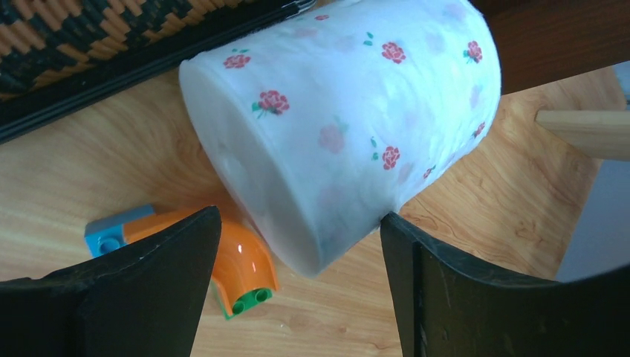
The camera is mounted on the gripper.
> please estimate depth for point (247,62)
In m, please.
0.107
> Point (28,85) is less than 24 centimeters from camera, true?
yes
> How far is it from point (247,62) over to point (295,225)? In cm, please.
5.9
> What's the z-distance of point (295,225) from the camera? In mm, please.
116
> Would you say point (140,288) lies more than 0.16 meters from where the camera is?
no
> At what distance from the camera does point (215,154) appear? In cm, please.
14.9
